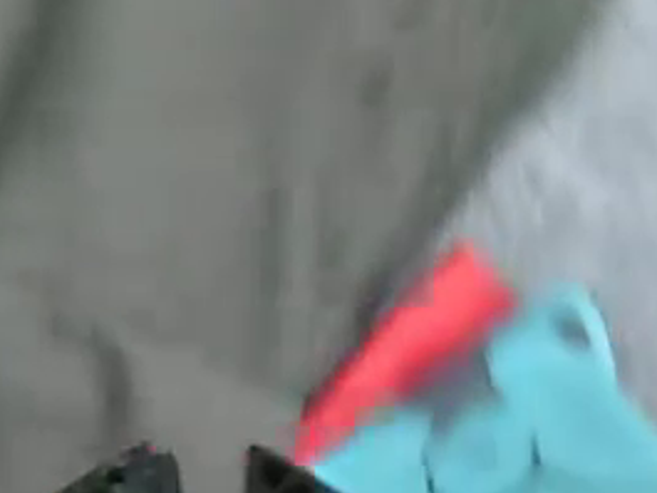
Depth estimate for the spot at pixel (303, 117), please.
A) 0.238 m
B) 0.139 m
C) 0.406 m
A)

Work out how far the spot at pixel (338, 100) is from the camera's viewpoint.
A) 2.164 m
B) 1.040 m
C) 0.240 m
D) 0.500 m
C)

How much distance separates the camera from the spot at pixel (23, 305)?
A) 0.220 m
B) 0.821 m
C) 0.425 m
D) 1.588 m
A)

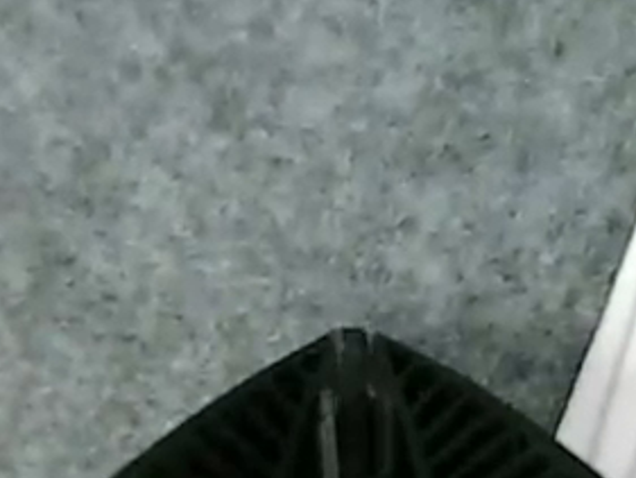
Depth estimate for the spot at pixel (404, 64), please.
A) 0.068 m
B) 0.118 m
B)

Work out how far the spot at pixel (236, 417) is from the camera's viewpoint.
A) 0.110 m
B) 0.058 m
A)

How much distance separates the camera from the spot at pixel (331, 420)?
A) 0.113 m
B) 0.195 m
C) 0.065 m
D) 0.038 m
A)

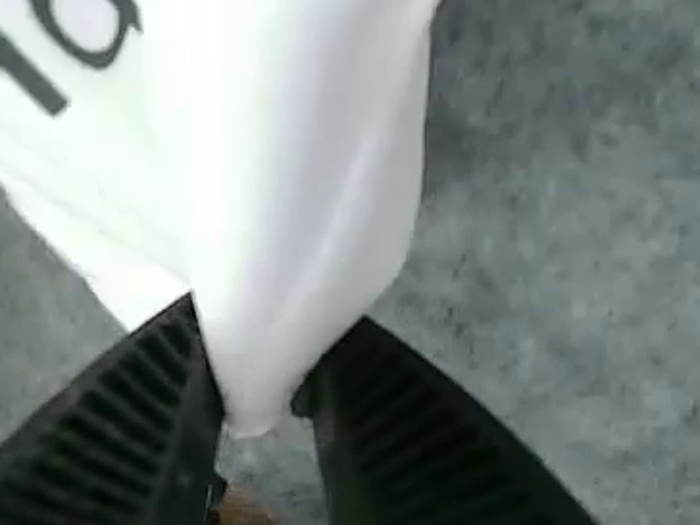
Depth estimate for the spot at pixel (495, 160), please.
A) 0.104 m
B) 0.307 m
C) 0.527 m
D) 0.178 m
D)

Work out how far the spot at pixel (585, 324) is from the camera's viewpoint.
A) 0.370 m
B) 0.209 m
B)

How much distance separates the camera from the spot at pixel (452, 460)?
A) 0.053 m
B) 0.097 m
B)

